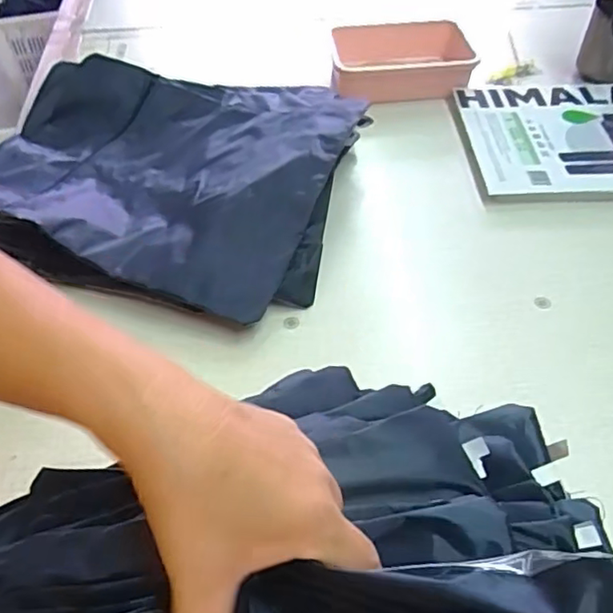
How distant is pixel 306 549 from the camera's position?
0.741 ft

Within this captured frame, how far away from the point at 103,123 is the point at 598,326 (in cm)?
53.7

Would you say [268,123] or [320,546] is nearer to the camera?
[320,546]

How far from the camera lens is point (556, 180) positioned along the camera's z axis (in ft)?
2.10

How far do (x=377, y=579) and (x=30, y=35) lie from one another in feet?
7.08

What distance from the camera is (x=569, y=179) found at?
0.64 m

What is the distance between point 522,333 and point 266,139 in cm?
32.1

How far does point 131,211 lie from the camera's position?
0.58m

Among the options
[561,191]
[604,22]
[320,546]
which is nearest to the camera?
[320,546]

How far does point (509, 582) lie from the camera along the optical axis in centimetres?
21.4

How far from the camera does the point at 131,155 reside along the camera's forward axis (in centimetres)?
64.0

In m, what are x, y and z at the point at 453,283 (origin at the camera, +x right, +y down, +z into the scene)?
(0.133, -0.019, 0.552)

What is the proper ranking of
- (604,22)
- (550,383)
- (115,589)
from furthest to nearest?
(604,22) > (550,383) > (115,589)

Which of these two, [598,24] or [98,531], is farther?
[598,24]

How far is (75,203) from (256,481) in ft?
1.40

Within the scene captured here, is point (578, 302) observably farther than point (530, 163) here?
No

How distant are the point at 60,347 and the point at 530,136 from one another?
601 millimetres

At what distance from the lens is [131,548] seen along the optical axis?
0.857 ft

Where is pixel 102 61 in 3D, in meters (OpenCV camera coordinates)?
(-0.228, -0.268, 0.705)

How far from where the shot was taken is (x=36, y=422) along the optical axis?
0.44 metres

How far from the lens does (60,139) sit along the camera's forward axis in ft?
2.16

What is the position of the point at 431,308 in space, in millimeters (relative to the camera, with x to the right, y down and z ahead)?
(110, 3, 533)

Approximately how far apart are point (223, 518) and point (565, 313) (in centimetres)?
39.8
